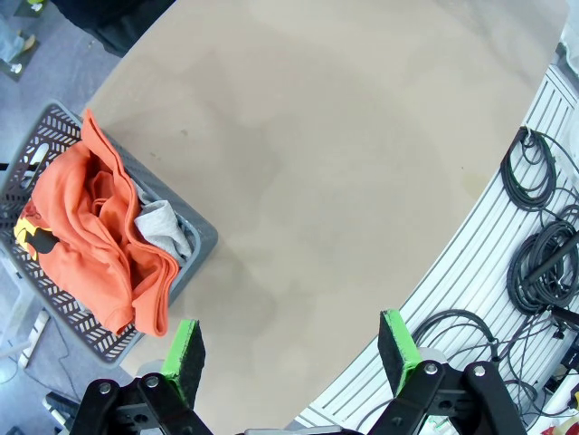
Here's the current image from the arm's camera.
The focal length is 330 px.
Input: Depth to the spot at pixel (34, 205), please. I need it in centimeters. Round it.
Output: 36
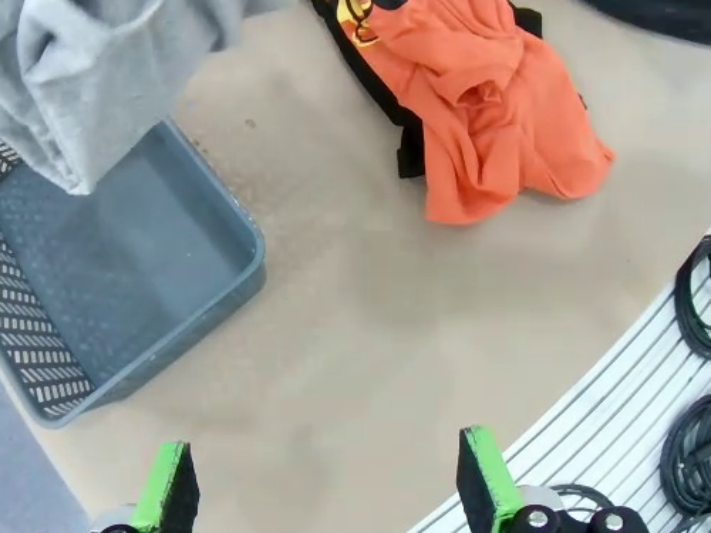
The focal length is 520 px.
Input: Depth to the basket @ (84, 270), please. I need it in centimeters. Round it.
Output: 46
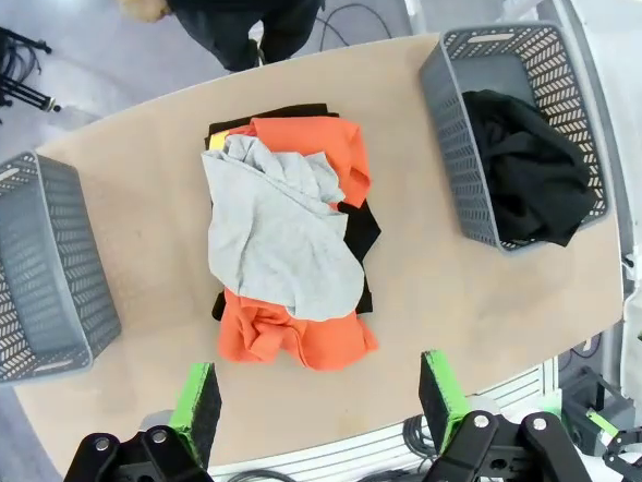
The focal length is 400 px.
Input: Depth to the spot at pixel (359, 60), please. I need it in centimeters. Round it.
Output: 55
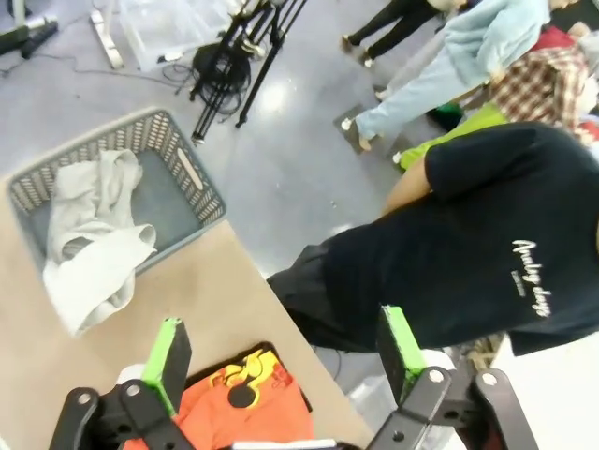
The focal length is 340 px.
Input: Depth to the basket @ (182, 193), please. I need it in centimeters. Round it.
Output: 62
